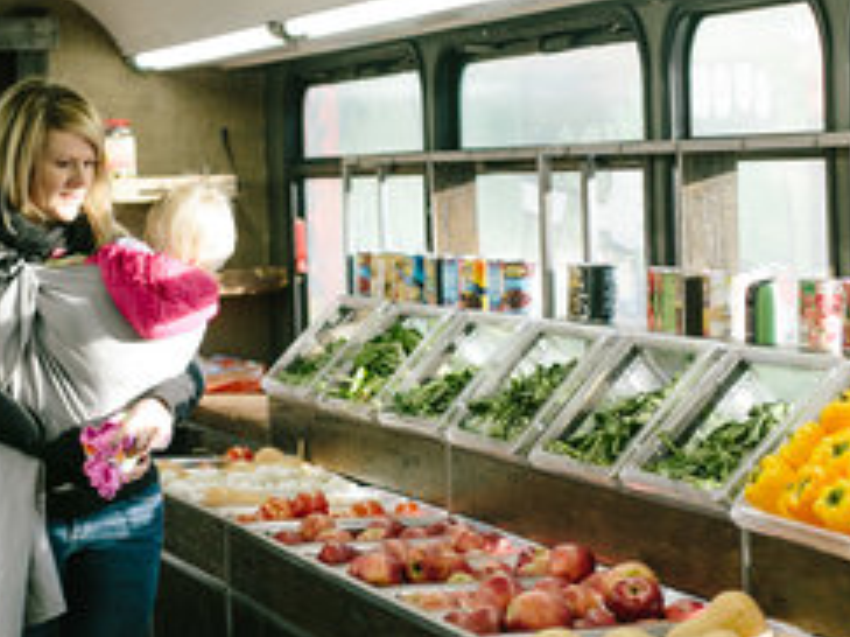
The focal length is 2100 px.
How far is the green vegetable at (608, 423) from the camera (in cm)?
528.1
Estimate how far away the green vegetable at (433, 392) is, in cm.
630.1
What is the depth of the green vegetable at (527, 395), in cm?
582.4
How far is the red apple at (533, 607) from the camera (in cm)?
452.0
